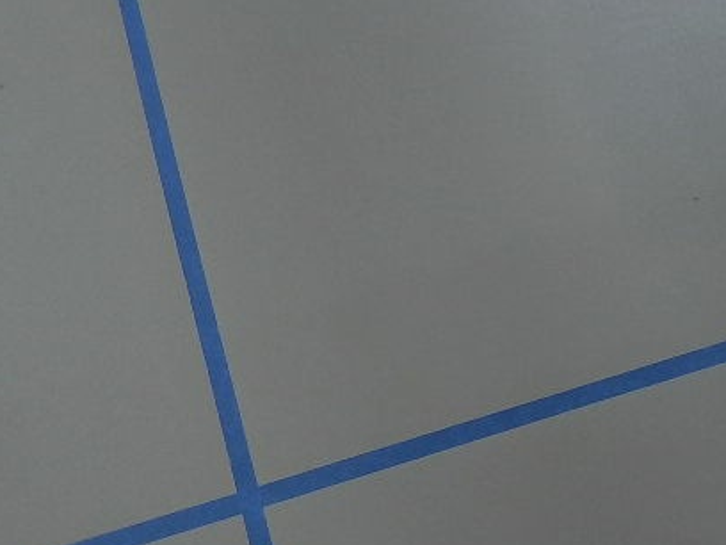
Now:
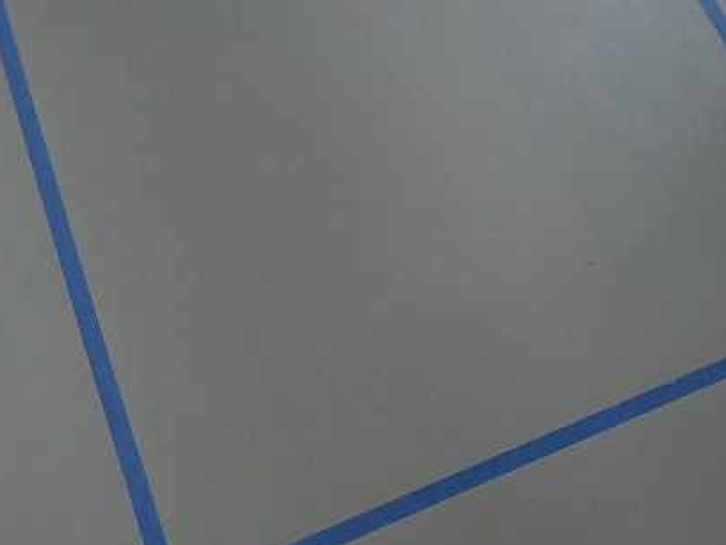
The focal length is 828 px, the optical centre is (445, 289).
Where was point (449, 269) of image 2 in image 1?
[547, 192]
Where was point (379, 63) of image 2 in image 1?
out of view
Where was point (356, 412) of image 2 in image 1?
[442, 328]
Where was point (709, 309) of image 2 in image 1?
out of view
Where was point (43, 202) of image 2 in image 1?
[138, 83]
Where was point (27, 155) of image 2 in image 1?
[123, 33]
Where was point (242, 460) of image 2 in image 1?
[325, 365]
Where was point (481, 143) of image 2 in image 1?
[591, 62]
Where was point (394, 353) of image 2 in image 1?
[484, 272]
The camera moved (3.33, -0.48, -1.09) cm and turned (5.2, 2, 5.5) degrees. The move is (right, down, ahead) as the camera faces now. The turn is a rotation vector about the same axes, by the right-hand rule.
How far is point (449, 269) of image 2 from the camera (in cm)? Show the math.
In image 1: (547, 192)
Lens distortion: small
Corrected for the turn = (547, 192) rotated by (-5.2, -2, -5.5) degrees = (511, 260)
Disparity in x = 511 - 449 = 62 px
Pixels from centre = 511 - 445 = 66 px
Depth = (focal length × move right - pixels from centre × move ahead) / disparity = (828 × 3.33 - 66 × (-1.09)) / 62 = (2757.24 - (-71.94)) / 62 = 2829.18 / 62 = 45.6 cm
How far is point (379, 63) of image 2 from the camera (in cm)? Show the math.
In image 1: out of view, so can't triangulate
Depth ≈ 49.0 cm
